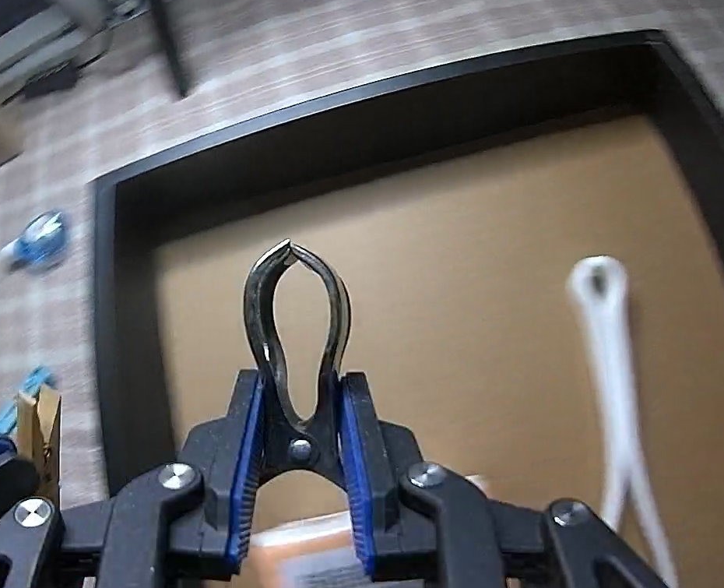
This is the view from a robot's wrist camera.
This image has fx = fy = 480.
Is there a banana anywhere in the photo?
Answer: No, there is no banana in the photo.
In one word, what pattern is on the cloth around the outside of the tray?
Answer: Plaid
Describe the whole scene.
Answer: A gripper with black fingers and blue pads holds a dark metal object with two curved jaws above a black-rimmed tray with a brown bottom. A long white object with a looped end and an orange and white item lie in the tray. Outside it, small items including a wooden clothespin and a blue rounded object sit on a patterned cloth.
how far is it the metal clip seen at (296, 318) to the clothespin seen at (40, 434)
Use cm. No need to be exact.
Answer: 13
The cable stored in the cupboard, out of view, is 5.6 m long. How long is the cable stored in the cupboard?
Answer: The cable in the cupboard is 5.6 m long.
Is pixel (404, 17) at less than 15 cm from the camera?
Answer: no
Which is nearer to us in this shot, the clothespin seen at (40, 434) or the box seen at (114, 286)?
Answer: clothespin
